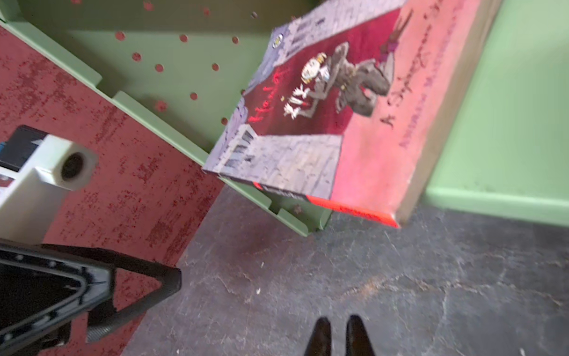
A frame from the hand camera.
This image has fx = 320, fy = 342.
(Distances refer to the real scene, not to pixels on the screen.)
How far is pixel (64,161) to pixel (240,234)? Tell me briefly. Looks like 228 mm.
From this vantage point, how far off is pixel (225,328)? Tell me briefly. Looks like 361 mm.
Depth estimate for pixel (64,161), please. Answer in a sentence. I'd say 263 mm.
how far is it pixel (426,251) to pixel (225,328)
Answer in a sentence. That's roughly 237 mm.
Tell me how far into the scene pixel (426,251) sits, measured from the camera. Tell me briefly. Roughly 221 mm from the viewpoint.
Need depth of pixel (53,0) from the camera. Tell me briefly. Depth: 216 mm.
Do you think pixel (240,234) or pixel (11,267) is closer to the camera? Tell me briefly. Looks like pixel (11,267).
